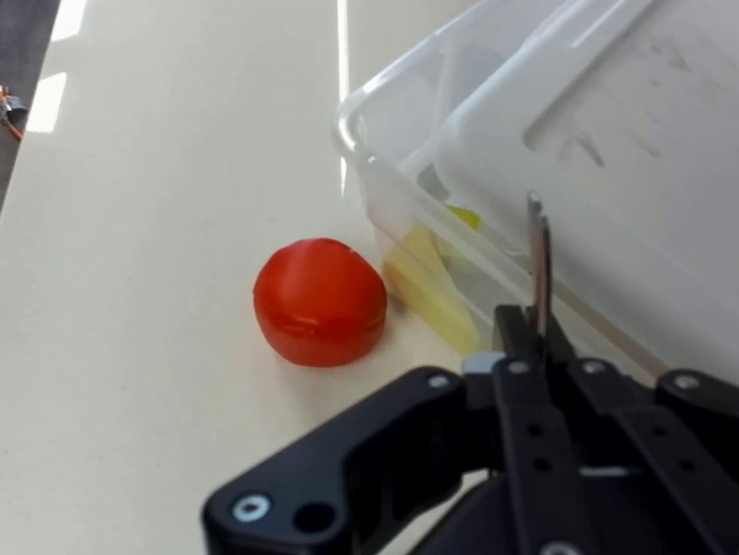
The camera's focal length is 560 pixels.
Give me the range from the camera to the red ball at (319, 303). Give it in metres.
Answer:
0.236 m.
Is point (276, 42) out past 0.5 m from the camera?
Answer:
No.
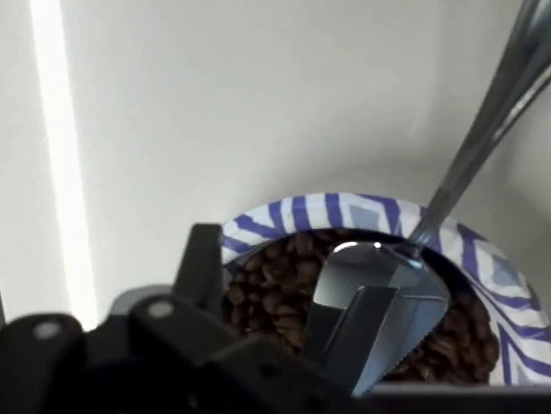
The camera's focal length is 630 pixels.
Give me the range from the camera to point (471, 114). Give it in metres.
Answer:
0.227 m.
Is the cake slicer at (480, 146) out past 0.3 m from the camera?
Answer:
No.
